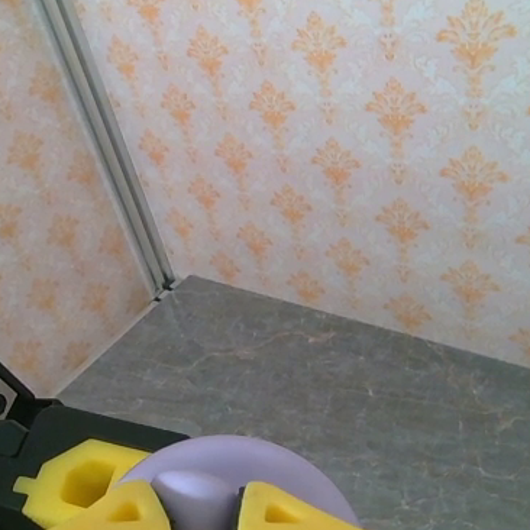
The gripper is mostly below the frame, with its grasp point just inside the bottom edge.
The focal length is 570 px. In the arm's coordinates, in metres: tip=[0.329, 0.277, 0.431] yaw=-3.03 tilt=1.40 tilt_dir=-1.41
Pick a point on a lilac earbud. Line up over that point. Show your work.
Lilac earbud: at (207, 501)
Where the gripper would land: (212, 516)
Error right in the image ≈ 0.002 m
Error up in the image ≈ -0.004 m
Image right, in the arm's axes = (cos(yaw), sin(yaw)) = (cos(-3.03), sin(-3.03)) = (-0.994, -0.111)
Image up, in the arm's axes = (-sin(yaw), cos(yaw)) = (0.111, -0.994)
Move = error right · image right + error up · image up = 0.002 · (-0.994, -0.111) + (-0.004) · (0.111, -0.994) = (-0.002, 0.004) m
Target = tip + move = (0.329, 0.277) + (-0.002, 0.004) = (0.327, 0.281) m
Distance to move = √((-0.002)² + 0.004²) = 0.004 m
Lined up already (within 0.02 m)? 0.004 < 0.02, so yes
